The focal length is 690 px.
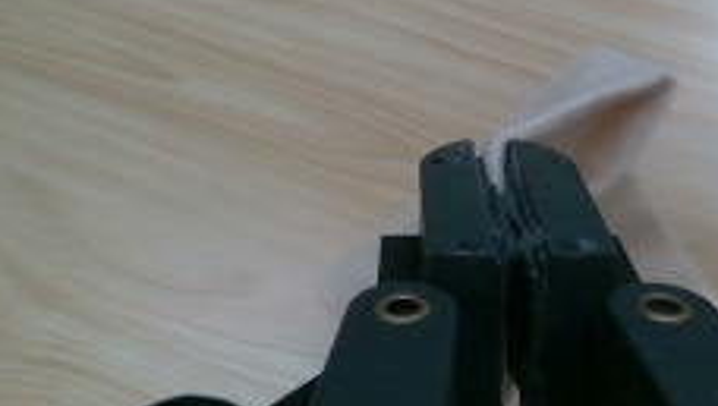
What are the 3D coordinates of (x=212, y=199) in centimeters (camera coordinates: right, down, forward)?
(-4.6, -0.1, 22.7)

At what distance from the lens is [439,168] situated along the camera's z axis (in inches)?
3.72

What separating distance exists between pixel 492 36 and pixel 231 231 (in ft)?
0.38

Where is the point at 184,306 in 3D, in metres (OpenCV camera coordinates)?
(-0.050, 0.030, 0.208)

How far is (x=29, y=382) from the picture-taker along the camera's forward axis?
0.667ft

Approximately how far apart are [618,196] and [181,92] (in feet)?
0.52

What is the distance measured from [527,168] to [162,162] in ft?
0.56

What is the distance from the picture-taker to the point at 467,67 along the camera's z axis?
0.24m

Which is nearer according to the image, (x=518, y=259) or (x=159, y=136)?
(x=518, y=259)

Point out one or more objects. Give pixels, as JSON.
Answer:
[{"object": "sock", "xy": [565, 121]}]

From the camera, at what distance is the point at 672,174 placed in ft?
0.67

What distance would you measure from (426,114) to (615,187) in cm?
6.7

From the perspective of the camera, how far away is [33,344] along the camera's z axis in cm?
20.9

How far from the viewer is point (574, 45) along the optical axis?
0.24 metres

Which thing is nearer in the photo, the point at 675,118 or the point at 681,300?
the point at 681,300

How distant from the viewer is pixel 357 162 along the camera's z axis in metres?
0.23

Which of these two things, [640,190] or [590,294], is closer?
[590,294]

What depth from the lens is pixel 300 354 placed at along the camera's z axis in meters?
0.19
